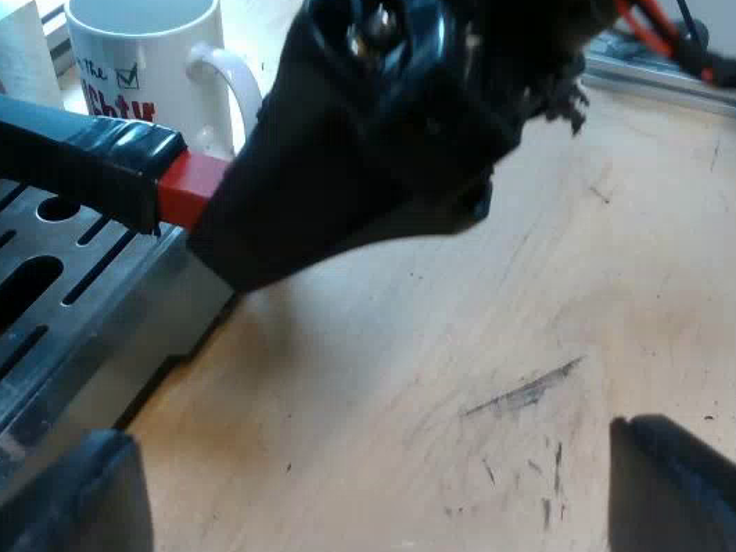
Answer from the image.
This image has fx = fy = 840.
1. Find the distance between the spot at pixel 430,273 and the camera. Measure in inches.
Approximately 17.5 in
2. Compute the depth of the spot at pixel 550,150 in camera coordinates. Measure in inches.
Approximately 20.8 in
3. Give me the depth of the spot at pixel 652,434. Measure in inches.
Approximately 4.2 in
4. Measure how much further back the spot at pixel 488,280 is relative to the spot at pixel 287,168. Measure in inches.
Approximately 9.3 in
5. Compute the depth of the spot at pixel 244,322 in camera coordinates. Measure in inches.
Approximately 16.3 in
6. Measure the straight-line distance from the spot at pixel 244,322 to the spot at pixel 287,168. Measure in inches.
Approximately 8.6 in
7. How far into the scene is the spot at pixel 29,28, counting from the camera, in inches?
Approximately 19.2 in
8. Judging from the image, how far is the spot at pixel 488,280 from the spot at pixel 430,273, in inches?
Approximately 1.2 in
